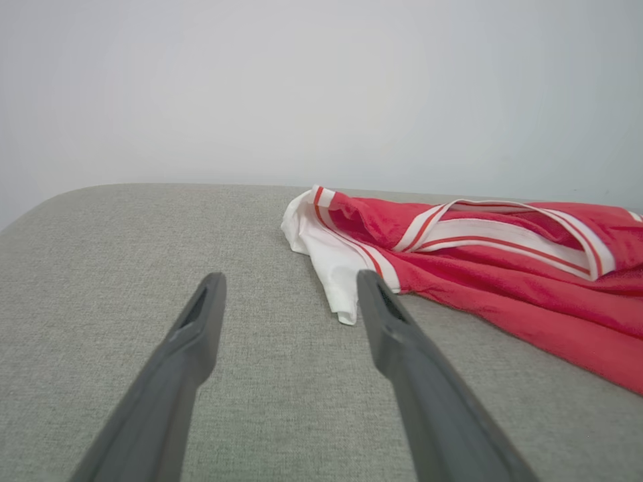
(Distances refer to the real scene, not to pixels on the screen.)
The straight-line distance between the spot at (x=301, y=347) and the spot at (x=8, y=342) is 0.197 m.
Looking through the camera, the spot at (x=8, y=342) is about 0.200 m away.
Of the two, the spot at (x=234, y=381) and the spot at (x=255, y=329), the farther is the spot at (x=255, y=329).
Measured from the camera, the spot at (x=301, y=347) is 0.212 m away.
